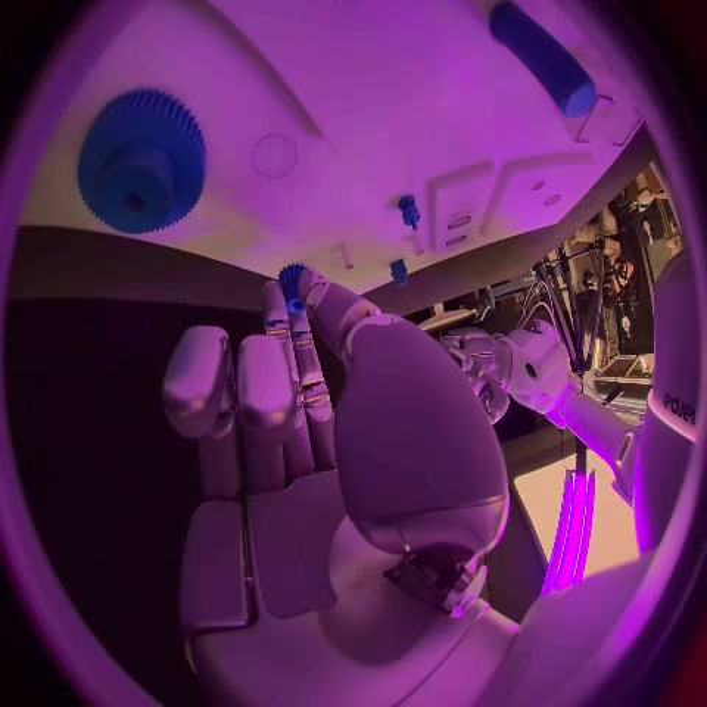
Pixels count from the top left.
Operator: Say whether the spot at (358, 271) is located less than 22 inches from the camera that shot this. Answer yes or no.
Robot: Yes.
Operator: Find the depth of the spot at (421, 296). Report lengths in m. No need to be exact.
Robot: 0.46 meters.
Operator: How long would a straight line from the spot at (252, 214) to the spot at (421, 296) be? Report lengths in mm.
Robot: 428 millimeters.
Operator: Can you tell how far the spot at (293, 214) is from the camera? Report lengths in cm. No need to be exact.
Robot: 12 centimeters.
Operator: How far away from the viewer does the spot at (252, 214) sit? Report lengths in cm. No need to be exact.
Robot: 11 centimeters.
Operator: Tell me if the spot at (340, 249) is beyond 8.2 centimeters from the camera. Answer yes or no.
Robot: Yes.
